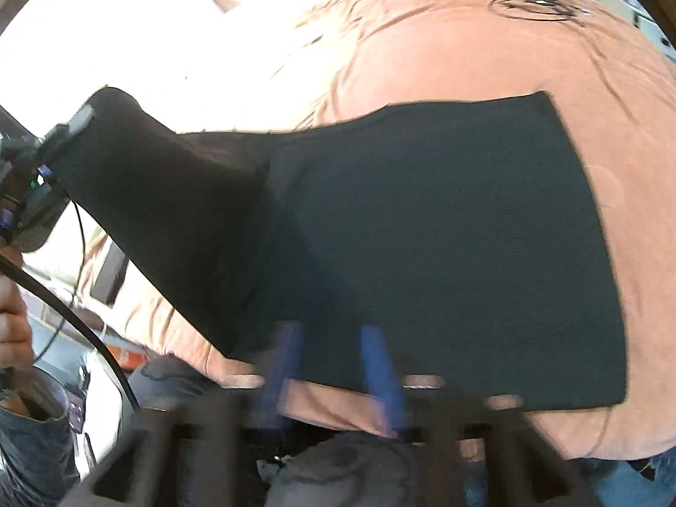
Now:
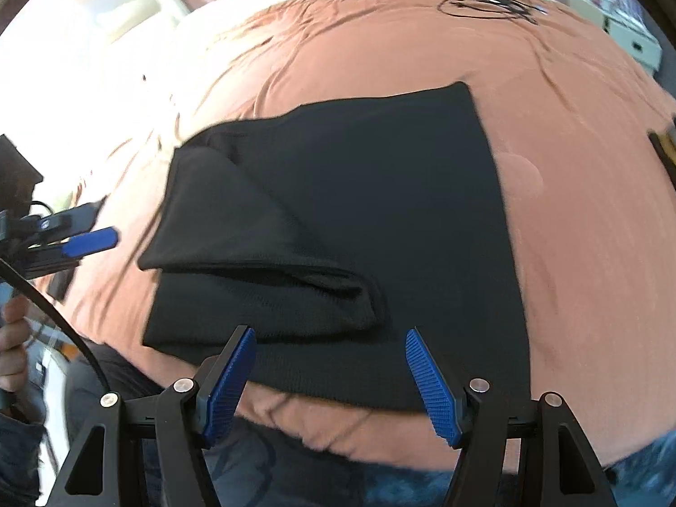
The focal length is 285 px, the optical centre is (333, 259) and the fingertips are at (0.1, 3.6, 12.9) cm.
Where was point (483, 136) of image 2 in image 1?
[572, 148]
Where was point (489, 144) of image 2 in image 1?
[578, 156]
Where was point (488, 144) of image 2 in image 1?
[577, 157]
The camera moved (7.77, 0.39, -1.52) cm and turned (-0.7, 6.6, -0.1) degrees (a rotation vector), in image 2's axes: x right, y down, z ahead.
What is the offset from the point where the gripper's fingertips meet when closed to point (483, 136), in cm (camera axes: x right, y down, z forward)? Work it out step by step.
Same point in image 1: (572, 148)
Lens distortion: too large to triangulate
Depth ≈ 25.1 cm
Right of the camera ≈ 15.9 cm
Down from the camera ≈ -13.1 cm
Offset = (right, down, depth) - fingertips = (15.9, -13.1, 25.1) - (0.1, 3.6, 12.9) = (15.8, -16.7, 12.2) cm
Between the fingers? no
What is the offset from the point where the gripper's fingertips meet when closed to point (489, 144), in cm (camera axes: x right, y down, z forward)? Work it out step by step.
Same point in image 1: (578, 156)
Lens distortion: too large to triangulate
Depth ≈ 24.6 cm
Right of the camera ≈ 16.2 cm
Down from the camera ≈ -12.0 cm
Offset = (right, down, depth) - fingertips = (16.2, -12.0, 24.6) - (0.1, 3.6, 12.9) = (16.1, -15.6, 11.7) cm
Between the fingers? no
